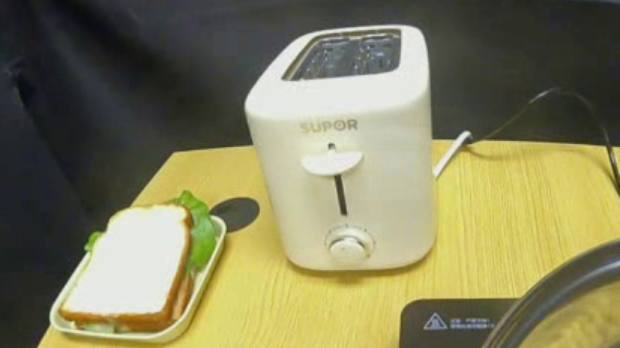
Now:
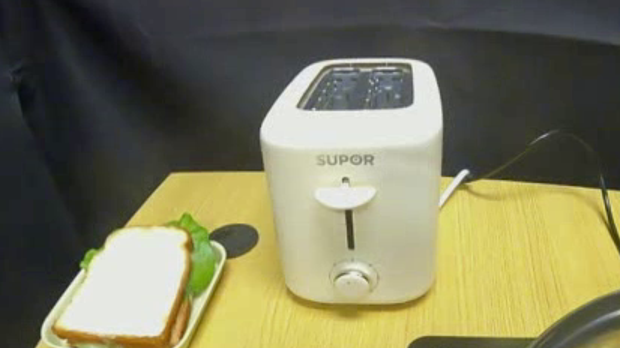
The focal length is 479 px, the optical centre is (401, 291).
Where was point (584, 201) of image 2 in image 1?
[590, 159]
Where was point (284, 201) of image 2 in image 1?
[274, 171]
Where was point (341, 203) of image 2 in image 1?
[327, 169]
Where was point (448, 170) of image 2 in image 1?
[443, 132]
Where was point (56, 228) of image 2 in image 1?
[64, 215]
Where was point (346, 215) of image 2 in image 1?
[335, 181]
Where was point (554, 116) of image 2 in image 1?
[555, 76]
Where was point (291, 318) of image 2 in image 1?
[291, 288]
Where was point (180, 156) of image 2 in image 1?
[182, 136]
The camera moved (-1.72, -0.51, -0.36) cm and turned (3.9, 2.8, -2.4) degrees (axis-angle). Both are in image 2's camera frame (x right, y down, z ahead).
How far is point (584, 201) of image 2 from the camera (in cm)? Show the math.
Match in image 1: (590, 159)
Lens distortion: too large to triangulate
Depth by eye ≈ 49.4 cm
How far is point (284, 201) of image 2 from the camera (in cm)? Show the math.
Match in image 1: (274, 171)
Lens distortion: too large to triangulate
Depth by eye ≈ 29.0 cm
